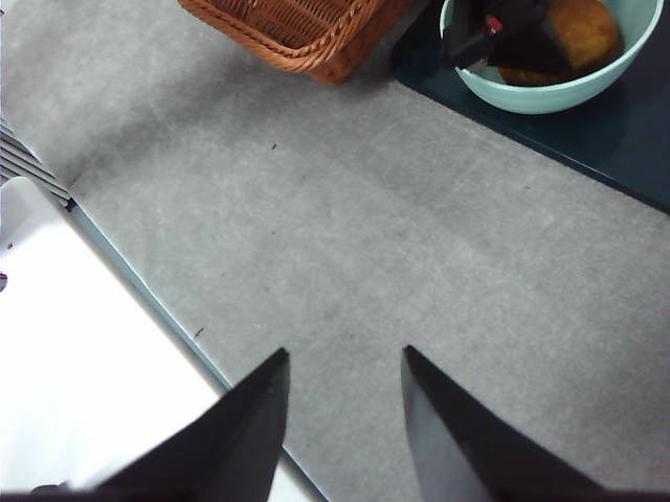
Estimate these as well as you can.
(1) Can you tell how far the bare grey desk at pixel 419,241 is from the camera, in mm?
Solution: approx. 313 mm
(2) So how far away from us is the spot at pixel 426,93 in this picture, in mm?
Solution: approx. 349 mm
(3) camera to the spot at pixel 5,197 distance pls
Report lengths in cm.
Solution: approx. 47.3 cm
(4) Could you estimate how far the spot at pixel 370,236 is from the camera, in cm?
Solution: approx. 32.6 cm
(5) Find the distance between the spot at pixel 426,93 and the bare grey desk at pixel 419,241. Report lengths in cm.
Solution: approx. 11.6 cm
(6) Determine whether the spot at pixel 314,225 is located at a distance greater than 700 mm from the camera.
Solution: no
